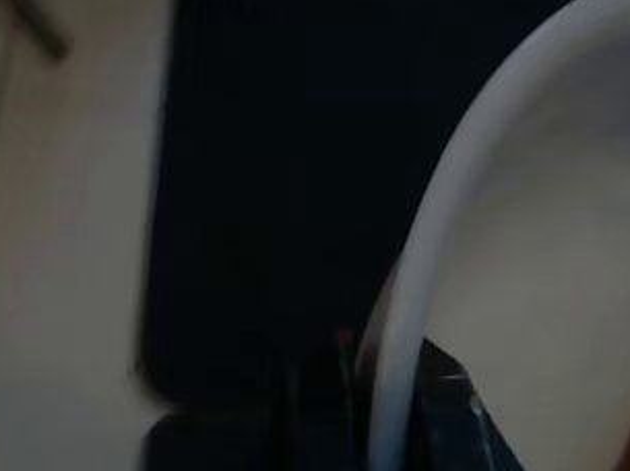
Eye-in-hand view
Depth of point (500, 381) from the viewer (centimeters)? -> About 12.9 cm
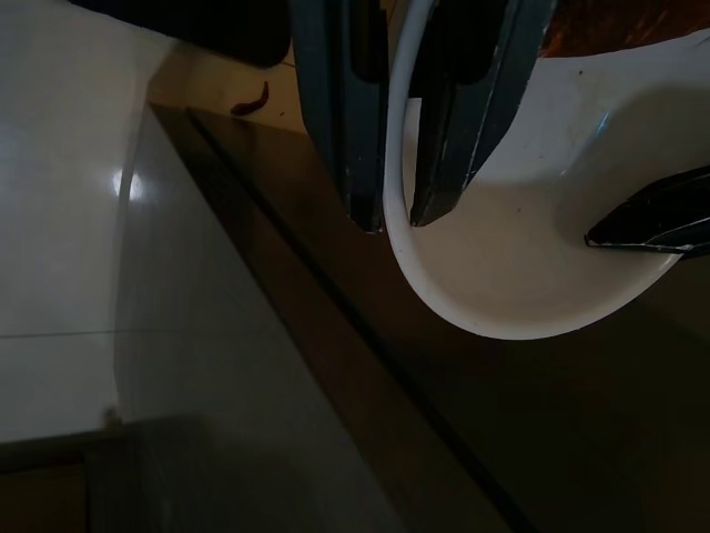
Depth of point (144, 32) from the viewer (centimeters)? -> About 60.6 cm
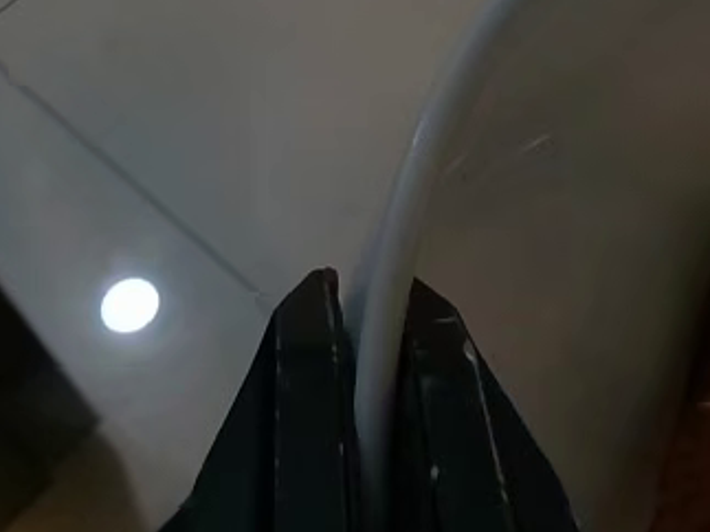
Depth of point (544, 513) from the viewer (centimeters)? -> About 7.4 cm
